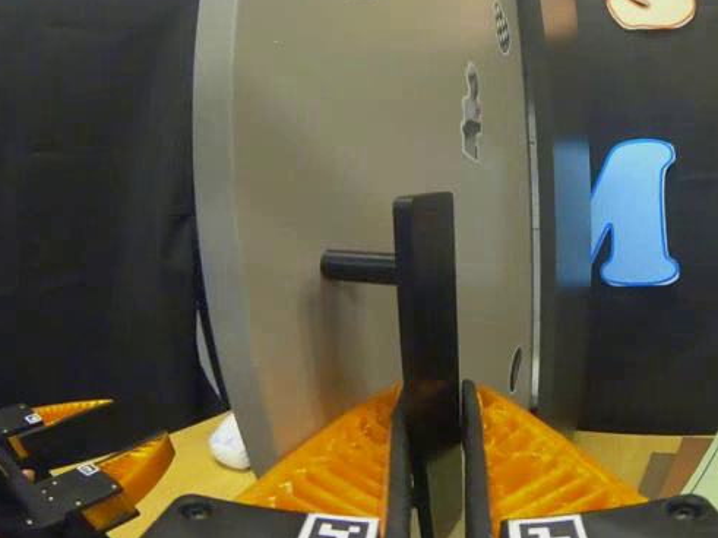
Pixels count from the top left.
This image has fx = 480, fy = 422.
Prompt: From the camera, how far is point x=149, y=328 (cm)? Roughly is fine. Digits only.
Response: 118

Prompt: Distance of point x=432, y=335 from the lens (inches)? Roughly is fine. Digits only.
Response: 5

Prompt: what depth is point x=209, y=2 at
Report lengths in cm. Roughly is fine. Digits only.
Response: 10

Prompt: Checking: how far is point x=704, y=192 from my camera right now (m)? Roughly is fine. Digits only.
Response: 0.68

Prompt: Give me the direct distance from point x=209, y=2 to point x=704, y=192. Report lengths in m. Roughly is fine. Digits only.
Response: 0.89

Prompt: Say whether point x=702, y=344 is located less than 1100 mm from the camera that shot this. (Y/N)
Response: Y.

